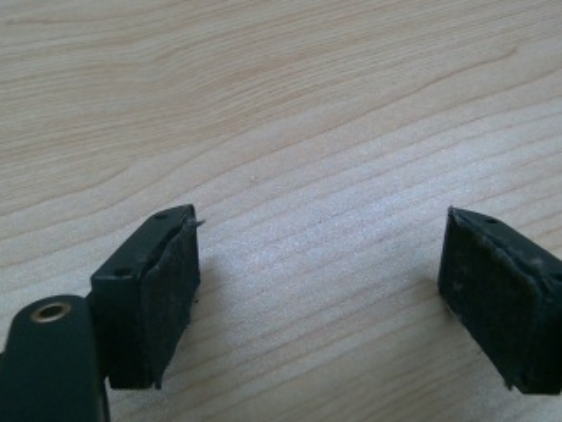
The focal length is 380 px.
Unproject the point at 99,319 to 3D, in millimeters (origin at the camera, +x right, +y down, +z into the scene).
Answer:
(-30, 18, 63)

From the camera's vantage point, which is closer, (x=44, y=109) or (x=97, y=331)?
(x=97, y=331)

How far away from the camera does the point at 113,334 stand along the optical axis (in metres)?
0.064

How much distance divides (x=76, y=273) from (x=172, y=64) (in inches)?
3.51

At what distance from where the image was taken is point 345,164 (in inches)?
5.14

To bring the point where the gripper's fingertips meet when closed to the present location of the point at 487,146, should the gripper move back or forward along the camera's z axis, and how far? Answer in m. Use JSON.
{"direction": "forward", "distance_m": 0.021}

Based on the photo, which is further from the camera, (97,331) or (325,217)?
(325,217)

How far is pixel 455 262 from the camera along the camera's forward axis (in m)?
0.086

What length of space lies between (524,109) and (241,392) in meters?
0.141

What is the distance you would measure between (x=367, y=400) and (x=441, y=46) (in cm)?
14.1

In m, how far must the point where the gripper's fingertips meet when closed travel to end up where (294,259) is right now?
0.009

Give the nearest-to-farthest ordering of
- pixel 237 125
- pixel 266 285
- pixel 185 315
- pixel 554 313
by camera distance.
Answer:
pixel 554 313, pixel 185 315, pixel 266 285, pixel 237 125

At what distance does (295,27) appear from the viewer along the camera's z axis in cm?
16.5

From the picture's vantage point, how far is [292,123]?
0.139m

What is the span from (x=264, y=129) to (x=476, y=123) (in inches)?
3.09

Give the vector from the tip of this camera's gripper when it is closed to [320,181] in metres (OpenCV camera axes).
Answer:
(0.003, -0.017, 0.013)

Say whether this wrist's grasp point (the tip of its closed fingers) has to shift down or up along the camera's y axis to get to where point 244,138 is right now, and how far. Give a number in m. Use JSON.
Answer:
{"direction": "up", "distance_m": 0.033}

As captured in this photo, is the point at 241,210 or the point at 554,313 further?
the point at 241,210

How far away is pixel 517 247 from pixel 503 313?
13 millimetres

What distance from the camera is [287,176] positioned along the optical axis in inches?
5.03

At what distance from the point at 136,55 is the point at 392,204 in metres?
0.118

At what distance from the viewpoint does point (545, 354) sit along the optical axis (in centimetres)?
6.4

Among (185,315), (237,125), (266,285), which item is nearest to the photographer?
(185,315)

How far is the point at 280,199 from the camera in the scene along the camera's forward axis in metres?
0.124

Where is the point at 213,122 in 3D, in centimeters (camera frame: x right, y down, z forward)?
(-2.5, -3.2, 13.9)

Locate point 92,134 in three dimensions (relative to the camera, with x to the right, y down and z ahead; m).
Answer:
(-0.067, -0.027, 0.135)

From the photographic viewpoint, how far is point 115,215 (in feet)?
0.395
